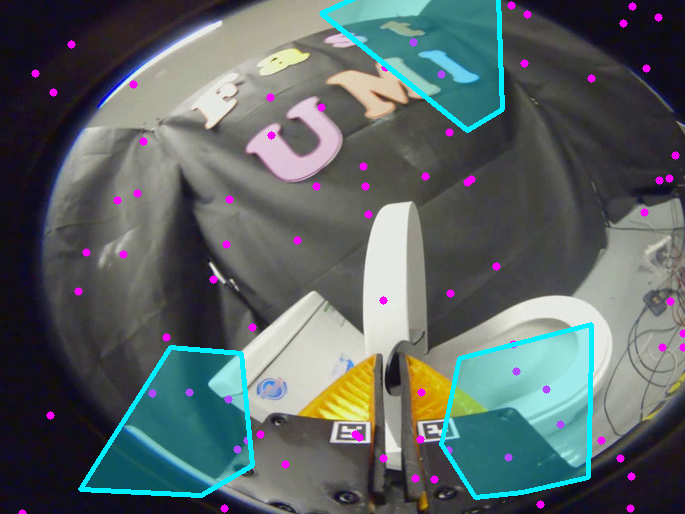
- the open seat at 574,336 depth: 7.9 inches
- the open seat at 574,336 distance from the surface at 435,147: 27.6 inches
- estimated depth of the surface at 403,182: 26.2 inches
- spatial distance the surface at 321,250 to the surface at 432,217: 14.2 inches
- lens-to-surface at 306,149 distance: 26.8 inches
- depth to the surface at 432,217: 26.4 inches
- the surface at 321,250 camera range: 28.7 inches
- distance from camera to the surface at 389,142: 25.4 inches
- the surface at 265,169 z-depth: 28.0 inches
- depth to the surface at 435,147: 24.8 inches
